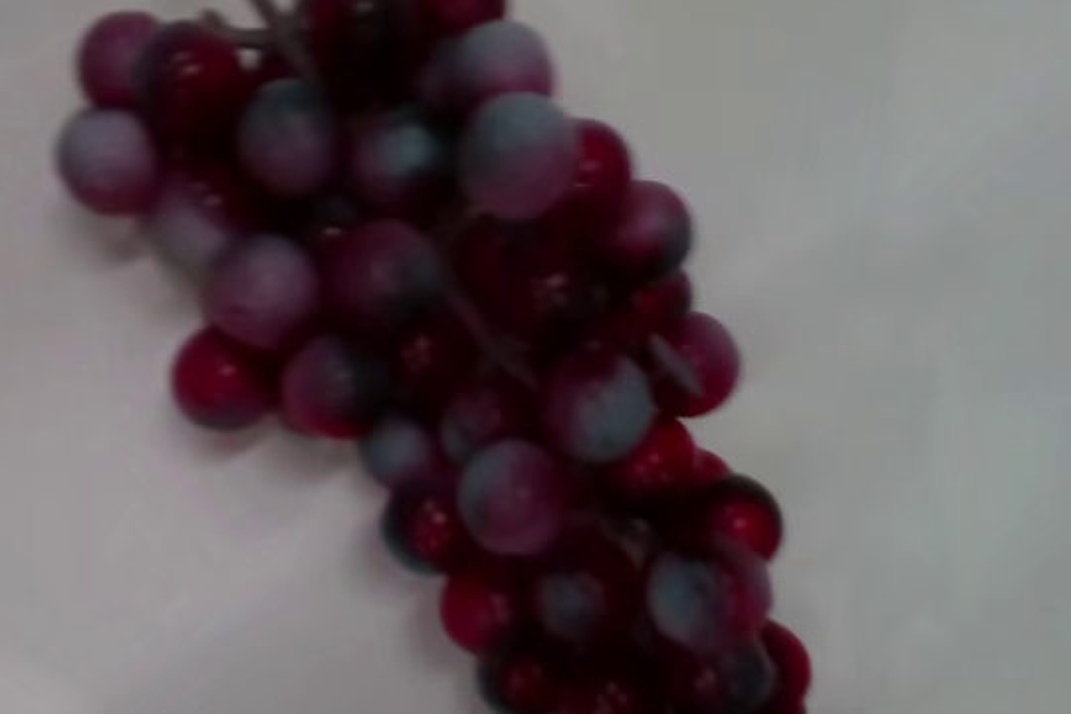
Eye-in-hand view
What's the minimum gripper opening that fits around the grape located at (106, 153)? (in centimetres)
1.6 cm
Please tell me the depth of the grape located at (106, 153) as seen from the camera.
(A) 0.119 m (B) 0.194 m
(B) 0.194 m
